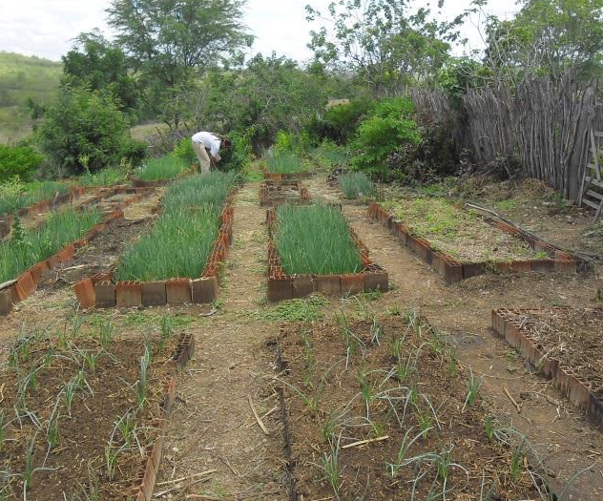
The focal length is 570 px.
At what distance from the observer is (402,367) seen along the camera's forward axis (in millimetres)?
3033

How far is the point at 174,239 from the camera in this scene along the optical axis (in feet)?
18.4

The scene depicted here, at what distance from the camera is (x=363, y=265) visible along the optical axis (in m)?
4.93

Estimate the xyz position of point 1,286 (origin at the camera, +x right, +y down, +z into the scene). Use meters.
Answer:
(-2.43, 0.29, 4.66)

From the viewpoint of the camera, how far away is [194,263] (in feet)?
16.0

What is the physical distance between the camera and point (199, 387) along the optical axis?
132 inches

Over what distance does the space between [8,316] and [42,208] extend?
508cm

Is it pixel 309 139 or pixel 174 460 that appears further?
pixel 309 139

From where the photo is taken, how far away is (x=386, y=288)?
4795mm

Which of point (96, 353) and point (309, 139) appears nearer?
point (96, 353)

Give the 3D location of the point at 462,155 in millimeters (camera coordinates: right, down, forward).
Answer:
(2993, -1778, 10412)

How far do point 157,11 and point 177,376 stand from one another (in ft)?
92.6

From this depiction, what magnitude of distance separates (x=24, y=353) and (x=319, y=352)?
172 cm

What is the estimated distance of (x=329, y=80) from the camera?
1850 cm

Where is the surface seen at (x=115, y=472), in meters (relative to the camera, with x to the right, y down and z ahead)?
(-0.76, 0.91, 2.37)

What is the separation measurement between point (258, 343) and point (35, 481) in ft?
5.95

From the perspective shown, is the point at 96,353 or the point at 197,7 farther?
the point at 197,7

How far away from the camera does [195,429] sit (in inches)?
116

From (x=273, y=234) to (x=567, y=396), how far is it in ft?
12.8

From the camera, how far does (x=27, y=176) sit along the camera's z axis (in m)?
11.9

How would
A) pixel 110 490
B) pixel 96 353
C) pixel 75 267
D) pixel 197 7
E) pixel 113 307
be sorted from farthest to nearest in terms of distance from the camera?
pixel 197 7 > pixel 75 267 > pixel 113 307 > pixel 96 353 > pixel 110 490

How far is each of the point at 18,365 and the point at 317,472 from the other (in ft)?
6.28

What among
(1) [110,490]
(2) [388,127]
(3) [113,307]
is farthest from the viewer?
(2) [388,127]
